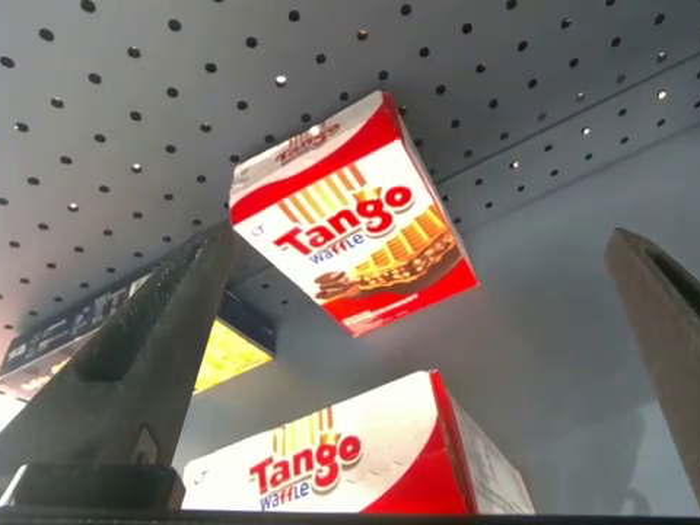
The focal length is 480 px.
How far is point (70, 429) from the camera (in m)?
0.07
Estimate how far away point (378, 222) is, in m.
0.27
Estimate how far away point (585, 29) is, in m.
0.26
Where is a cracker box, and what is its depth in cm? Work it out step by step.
Position in the image: (334, 203)
Edge pixels: (271, 263), (432, 185)
Size in pixels = sqrt((432 - 271)^2 + (263 - 185)^2) = 179 px
Real size: about 10.0 cm
Depth = focal length * real size / size in pixels = 480 * 10.0 / 179 = 26.8 cm
